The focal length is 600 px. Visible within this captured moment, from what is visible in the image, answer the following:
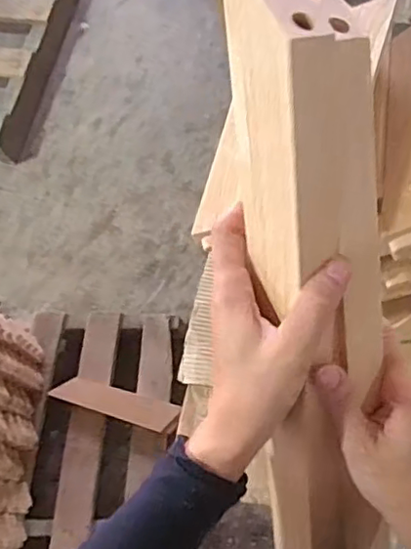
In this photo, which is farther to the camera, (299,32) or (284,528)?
(284,528)

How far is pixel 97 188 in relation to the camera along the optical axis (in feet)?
5.562

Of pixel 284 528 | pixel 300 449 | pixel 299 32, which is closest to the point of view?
pixel 299 32

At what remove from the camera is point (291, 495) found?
41.4cm

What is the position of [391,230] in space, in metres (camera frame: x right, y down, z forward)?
(0.189, -0.045, 0.587)

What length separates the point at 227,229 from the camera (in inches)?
14.16

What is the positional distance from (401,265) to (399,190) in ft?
0.406

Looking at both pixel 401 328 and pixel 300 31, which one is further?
pixel 401 328

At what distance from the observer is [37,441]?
132.5 cm

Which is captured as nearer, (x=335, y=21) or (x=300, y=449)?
(x=335, y=21)

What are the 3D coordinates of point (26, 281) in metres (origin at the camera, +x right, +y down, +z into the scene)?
(-0.442, 0.018, 1.616)

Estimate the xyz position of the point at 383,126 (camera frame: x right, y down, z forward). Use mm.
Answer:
(192, -160, 627)

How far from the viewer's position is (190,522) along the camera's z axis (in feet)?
1.144

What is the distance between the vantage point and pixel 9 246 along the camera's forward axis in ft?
5.491

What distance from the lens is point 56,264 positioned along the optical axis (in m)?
1.628

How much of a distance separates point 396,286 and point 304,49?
0.477 m

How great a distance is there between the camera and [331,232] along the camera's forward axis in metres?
0.324

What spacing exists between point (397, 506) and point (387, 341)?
101mm

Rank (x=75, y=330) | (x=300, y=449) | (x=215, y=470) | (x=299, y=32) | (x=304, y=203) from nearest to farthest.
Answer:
1. (x=299, y=32)
2. (x=304, y=203)
3. (x=215, y=470)
4. (x=300, y=449)
5. (x=75, y=330)

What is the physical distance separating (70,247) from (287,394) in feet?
4.484

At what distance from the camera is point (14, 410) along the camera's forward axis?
127.6cm

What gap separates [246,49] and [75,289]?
1.348 metres

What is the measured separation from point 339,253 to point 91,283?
132.8cm
